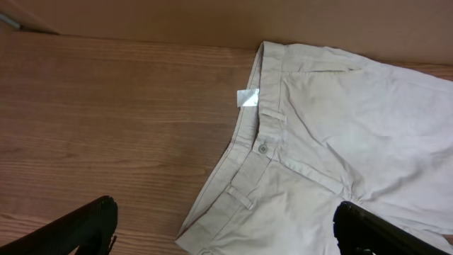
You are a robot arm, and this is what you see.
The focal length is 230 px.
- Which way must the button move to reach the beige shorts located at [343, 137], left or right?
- Right
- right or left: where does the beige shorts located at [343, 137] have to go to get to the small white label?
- Left
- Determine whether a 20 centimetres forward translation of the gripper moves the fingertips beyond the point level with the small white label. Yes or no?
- No
